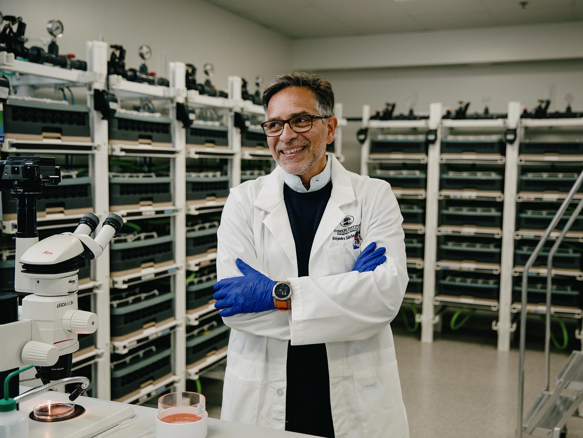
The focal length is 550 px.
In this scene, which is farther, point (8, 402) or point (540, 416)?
point (540, 416)

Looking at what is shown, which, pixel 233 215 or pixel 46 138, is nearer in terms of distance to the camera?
pixel 233 215

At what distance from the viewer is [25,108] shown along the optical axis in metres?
2.74

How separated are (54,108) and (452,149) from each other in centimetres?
392

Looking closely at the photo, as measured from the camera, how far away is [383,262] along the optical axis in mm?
1779

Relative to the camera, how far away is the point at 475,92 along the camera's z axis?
21.0ft

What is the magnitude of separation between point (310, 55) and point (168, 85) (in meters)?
3.55

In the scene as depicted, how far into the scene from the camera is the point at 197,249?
4041mm

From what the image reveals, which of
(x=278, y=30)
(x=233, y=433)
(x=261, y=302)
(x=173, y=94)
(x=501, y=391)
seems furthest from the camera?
(x=278, y=30)

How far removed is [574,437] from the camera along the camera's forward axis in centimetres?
365

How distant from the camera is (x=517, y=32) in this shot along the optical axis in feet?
19.5

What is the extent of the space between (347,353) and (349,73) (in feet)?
18.6

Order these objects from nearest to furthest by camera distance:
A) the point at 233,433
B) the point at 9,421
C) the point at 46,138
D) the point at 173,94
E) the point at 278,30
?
the point at 9,421 < the point at 233,433 < the point at 46,138 < the point at 173,94 < the point at 278,30

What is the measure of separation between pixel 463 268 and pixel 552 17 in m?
2.73

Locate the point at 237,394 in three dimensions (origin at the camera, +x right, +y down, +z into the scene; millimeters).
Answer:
(-179, 578, 1819)

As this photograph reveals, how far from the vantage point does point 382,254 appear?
70.1 inches

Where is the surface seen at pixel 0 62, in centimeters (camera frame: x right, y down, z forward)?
(-130, -70, 248)

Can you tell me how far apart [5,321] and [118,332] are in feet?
7.30

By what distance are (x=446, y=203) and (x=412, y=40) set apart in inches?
78.1

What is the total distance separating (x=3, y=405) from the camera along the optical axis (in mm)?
1164

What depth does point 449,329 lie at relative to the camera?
629 centimetres

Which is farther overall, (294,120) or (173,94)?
(173,94)

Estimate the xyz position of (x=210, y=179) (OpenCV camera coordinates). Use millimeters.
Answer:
(-606, -292, 4138)
